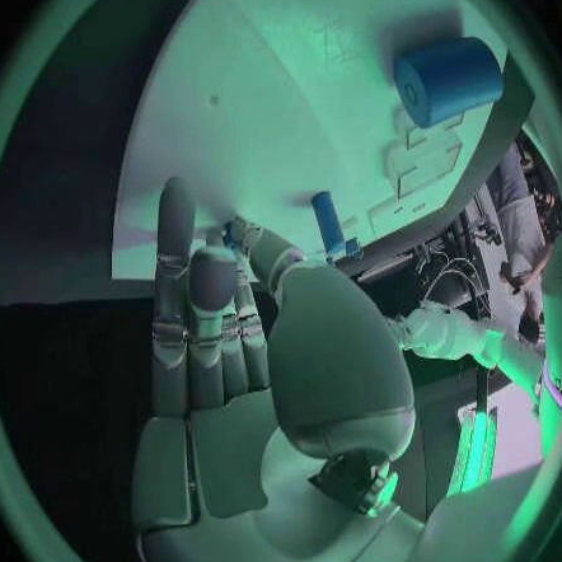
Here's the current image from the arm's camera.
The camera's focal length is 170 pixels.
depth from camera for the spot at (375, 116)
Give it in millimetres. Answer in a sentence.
It's 77 mm away.

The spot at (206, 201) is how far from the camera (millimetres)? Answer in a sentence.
Its depth is about 101 mm.

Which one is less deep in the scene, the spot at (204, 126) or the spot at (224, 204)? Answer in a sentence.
I'd say the spot at (204, 126).

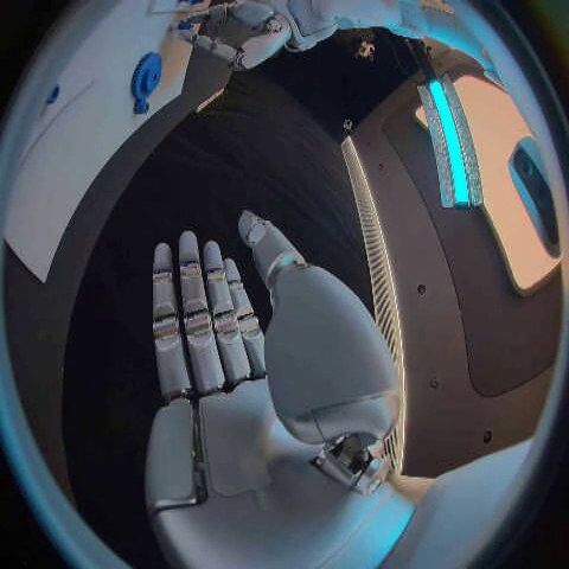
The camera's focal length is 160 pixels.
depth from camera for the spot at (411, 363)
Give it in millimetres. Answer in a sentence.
It's 1007 mm away.

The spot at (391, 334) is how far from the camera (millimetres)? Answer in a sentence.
Its depth is about 1161 mm.

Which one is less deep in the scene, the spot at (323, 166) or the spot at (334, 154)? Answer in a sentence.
I'd say the spot at (323, 166).

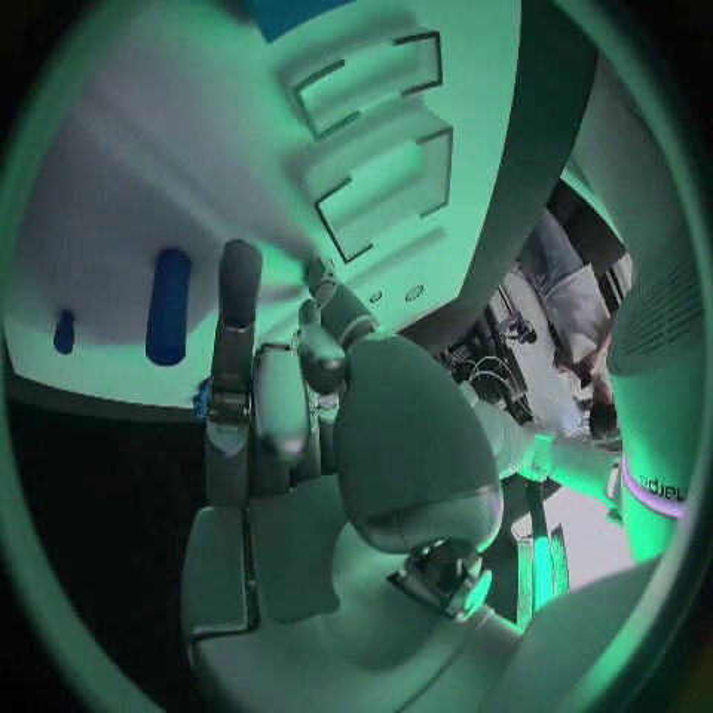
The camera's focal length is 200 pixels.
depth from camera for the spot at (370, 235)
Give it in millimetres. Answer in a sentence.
It's 103 mm away.

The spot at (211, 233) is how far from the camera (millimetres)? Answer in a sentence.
Its depth is about 72 mm.

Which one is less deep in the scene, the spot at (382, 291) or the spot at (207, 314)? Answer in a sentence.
I'd say the spot at (207, 314).

